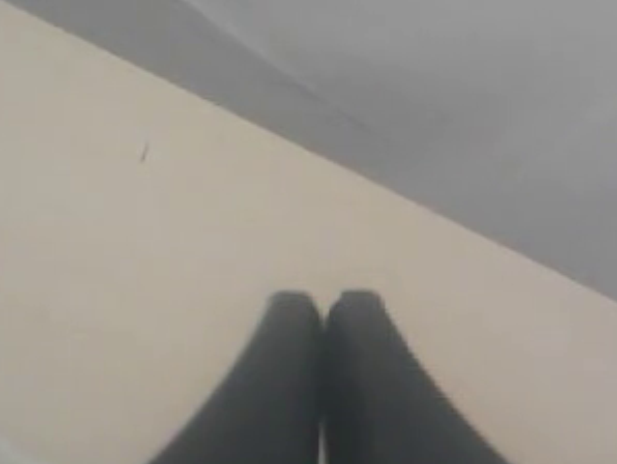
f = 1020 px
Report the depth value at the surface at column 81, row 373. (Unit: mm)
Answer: Its depth is about 461 millimetres.
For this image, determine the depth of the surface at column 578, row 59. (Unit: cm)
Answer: Maybe 96.0 centimetres.
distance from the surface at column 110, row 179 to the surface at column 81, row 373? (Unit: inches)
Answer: Estimated: 5.3 inches.
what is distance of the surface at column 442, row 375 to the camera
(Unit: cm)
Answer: Depth: 63.6 centimetres.
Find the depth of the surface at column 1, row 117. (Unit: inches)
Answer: 21.1 inches.
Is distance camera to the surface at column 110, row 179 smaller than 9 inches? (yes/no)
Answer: No.
